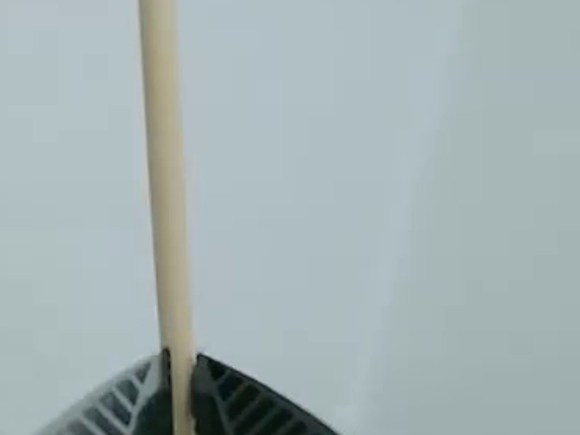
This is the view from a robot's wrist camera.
Looking at this photo, what's the depth of the point at (451, 168)?
Options: 69.6 centimetres | 111.8 centimetres
69.6 centimetres
Which has more distance from the camera: the point at (452, 424) or the point at (116, 302)?
Options: the point at (452, 424) | the point at (116, 302)
the point at (452, 424)
how far away is the point at (502, 349) from the point at (116, 302)
Options: 22.7 centimetres | 14.2 centimetres | 36.2 centimetres
36.2 centimetres
